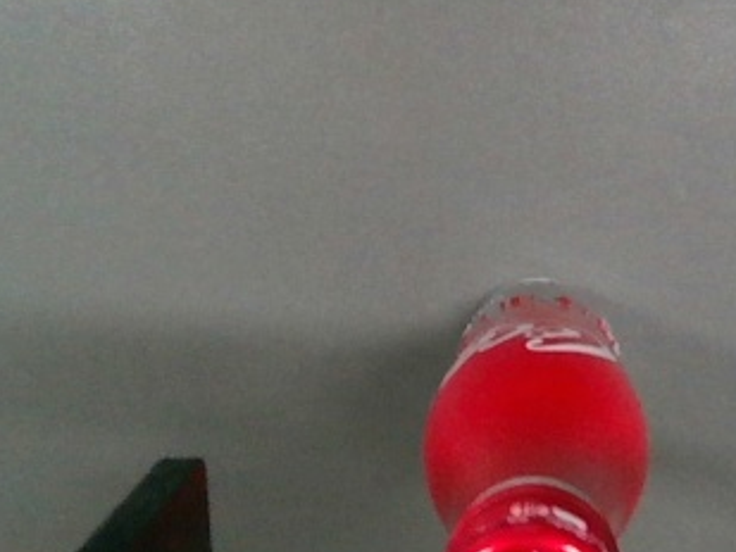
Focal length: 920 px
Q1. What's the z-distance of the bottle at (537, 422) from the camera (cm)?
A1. 17.6 cm

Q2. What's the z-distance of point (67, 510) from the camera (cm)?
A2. 35.1 cm

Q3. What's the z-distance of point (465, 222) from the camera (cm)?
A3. 31.4 cm

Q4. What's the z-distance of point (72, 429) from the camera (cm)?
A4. 34.7 cm

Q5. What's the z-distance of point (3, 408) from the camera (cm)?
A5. 35.1 cm

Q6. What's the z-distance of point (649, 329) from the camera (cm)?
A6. 30.8 cm

